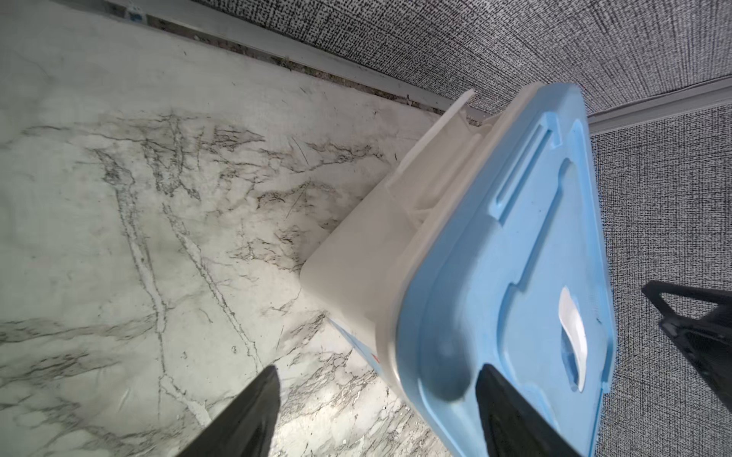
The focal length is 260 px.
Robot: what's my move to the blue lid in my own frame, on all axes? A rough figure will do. The hand-frame displacement from the fingertips to the blue lid is 7 centimeters to the right, 2 centimeters up and 5 centimeters forward.
